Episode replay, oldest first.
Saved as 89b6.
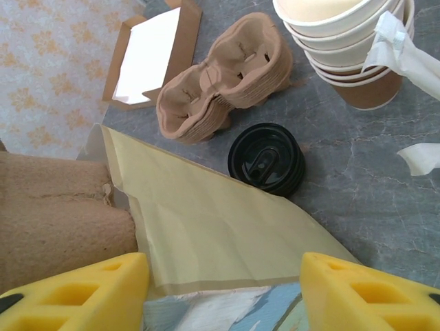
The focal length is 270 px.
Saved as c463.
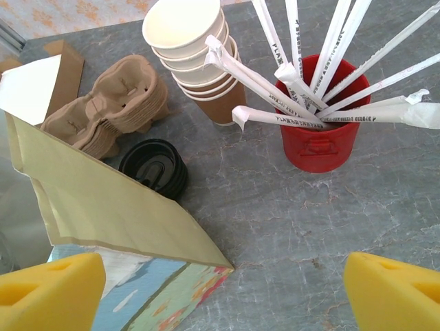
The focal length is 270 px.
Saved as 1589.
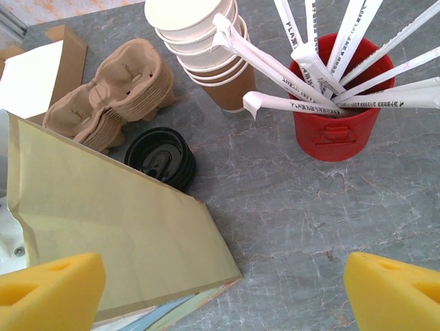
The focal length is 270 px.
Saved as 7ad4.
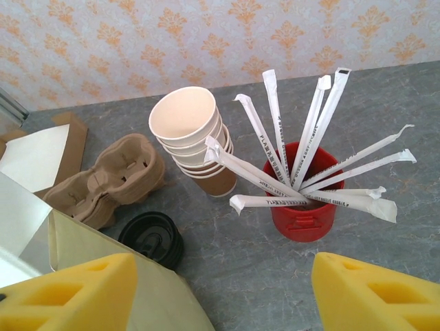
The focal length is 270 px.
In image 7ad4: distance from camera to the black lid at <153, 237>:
0.407 metres
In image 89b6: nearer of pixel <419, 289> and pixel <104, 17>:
Pixel <419, 289>
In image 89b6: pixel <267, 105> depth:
0.409 metres
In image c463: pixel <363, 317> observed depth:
0.082 metres
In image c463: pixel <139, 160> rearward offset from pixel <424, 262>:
0.110 metres
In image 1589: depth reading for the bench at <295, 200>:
0.338 metres
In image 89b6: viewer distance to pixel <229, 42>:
0.377 metres
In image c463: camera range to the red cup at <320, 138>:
0.266 metres
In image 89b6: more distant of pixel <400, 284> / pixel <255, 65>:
Pixel <255, 65>
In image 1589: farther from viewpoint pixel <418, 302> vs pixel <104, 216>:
Pixel <104, 216>
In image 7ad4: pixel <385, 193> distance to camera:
0.397 metres
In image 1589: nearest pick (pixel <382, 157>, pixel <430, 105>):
Pixel <430, 105>
